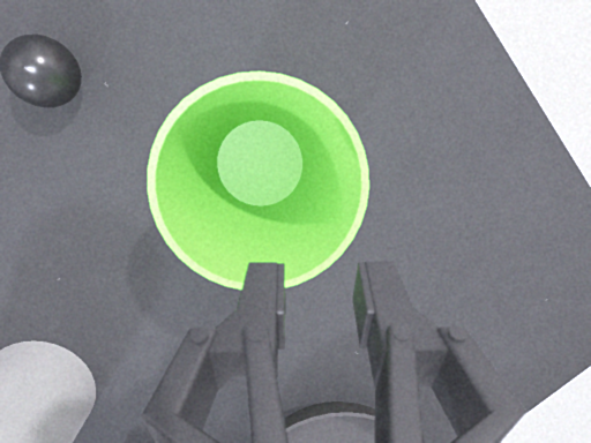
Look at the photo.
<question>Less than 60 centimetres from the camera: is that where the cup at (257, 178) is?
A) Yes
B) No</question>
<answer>A</answer>
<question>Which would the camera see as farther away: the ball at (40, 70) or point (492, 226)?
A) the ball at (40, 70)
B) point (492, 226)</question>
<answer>B</answer>
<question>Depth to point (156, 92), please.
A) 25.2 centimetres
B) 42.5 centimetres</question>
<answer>A</answer>
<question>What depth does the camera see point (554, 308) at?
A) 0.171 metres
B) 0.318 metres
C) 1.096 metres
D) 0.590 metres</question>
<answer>B</answer>
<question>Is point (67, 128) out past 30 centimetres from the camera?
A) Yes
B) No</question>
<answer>B</answer>
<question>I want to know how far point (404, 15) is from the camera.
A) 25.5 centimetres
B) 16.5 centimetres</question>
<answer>A</answer>
